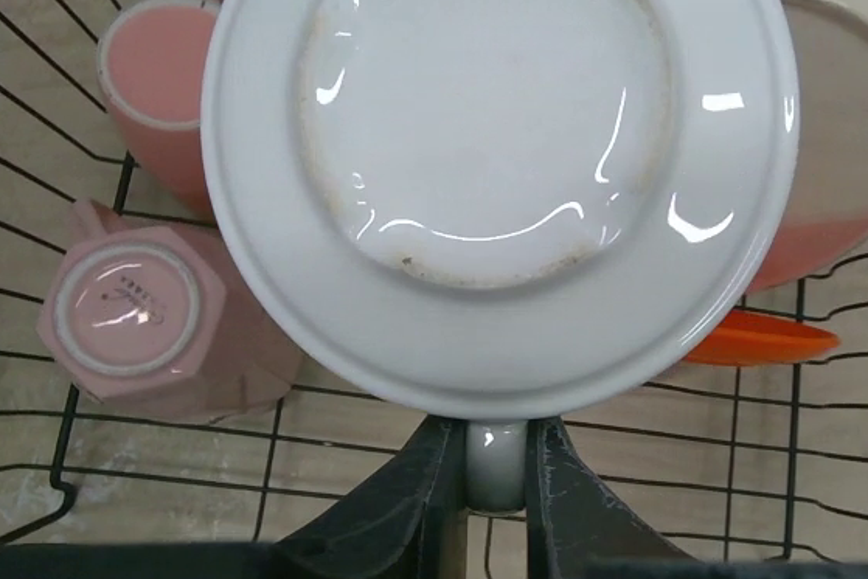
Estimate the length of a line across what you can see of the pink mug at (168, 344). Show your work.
Physical size ≈ 7.1 cm
Edges: (152, 414), (197, 227)
Apparent size = √((197 − 152)² + (414 − 227)²) = 192 px
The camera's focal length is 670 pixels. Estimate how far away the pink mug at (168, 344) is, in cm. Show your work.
Distance = focal length × physical size / apparent size = 670 × 7.1 / 192 = 24.8 cm
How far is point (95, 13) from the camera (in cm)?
38.0
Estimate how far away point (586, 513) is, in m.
0.084
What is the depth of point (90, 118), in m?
0.370
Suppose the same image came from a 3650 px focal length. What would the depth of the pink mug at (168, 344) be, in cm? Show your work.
Distance = focal length × physical size / apparent size = 3650 × 7.1 / 192 = 135.0 cm
